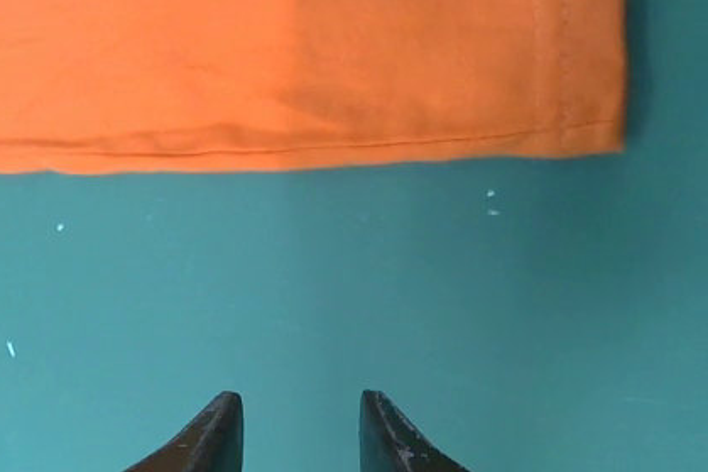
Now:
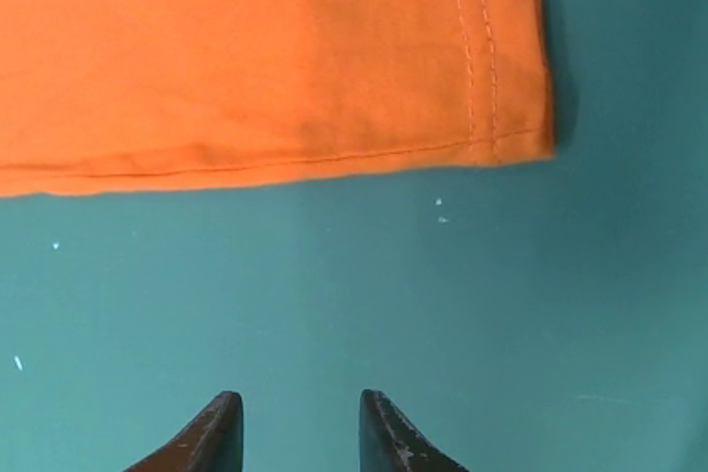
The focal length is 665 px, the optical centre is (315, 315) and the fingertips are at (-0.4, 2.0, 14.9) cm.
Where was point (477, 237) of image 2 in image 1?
[529, 232]
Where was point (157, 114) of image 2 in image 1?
[186, 90]
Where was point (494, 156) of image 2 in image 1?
[561, 147]
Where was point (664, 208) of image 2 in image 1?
out of view
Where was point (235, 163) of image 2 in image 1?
[270, 145]
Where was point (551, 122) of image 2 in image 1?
[625, 114]
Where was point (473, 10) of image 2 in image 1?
out of view
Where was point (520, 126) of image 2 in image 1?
[593, 116]
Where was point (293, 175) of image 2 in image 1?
[335, 160]
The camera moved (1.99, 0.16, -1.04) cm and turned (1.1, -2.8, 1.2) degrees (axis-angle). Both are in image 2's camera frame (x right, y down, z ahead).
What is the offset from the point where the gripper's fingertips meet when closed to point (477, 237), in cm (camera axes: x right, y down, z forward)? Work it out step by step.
Same point in image 1: (529, 232)
Lens distortion: small
Without the rotation = (529, 232) rotated by (-1.1, 2.8, -1.2) degrees = (563, 239)
Disparity in x = 563 - 477 = 86 px
Pixels from centre = 563 - 315 = 248 px
Depth = (focal length × move right - pixels from centre × move ahead) / disparity = (665 × 1.99 - 248 × (-1.04)) / 86 = (1323.35 - (-257.92)) / 86 = 1581.27 / 86 = 18.4 cm
Right of the camera = (x - centre x) × depth / focal length = (477 - 315) × 18.4 / 665 = 4.5 cm
Down from the camera = (y - centre y) × depth / focal length = (237 - 315) × 18.4 / 665 = -2.2 cm
From the fingertips = (right, down, depth) - fingertips = (4.5, -2.2, 18.4) - (-0.4, 2.0, 14.9) = (4.9, -4.2, 3.5) cm
Between the fingers? no
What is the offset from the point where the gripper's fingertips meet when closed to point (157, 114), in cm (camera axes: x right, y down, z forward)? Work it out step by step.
Same point in image 1: (186, 90)
Lens distortion: small
Without the rotation = (186, 90) rotated by (-1.1, 2.8, -1.2) degrees = (216, 108)
Disparity in x = 216 - 157 = 59 px
Pixels from centre = 216 - 315 = -99 px
Depth = (focal length × move right - pixels from centre × move ahead) / disparity = (665 × 1.99 - (-99) × (-1.04)) / 59 = (1323.35 - 102.96) / 59 = 1220.39 / 59 = 20.7 cm
Right of the camera = (x - centre x) × depth / focal length = (157 - 315) × 20.7 / 665 = -4.9 cm
Down from the camera = (y - centre y) × depth / focal length = (114 - 315) × 20.7 / 665 = -6.3 cm
From the fingertips = (right, down, depth) - fingertips = (-4.9, -6.3, 20.7) - (-0.4, 2.0, 14.9) = (-4.5, -8.3, 5.8) cm
Between the fingers? no
